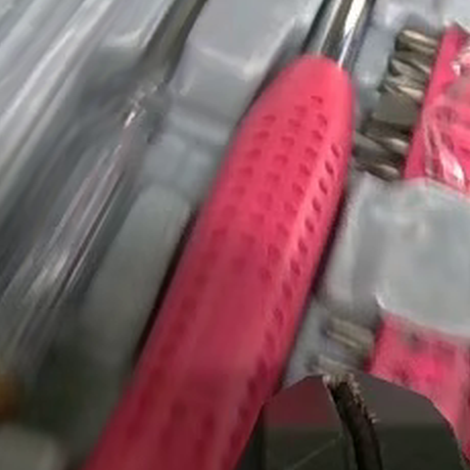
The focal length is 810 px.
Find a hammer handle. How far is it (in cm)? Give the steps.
Pixel: (244, 303)
Opposite edges: (172, 279), (294, 334)
Size in the image = √((294 − 172)² + (334 − 279)²) = 134 px
True size ≈ 2.1 cm
Distance = focal length × true size / size in the image = 810 × 2.1 / 134 = 12.7 cm
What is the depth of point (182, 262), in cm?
13.2
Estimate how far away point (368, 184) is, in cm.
15.0
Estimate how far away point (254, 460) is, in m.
0.074
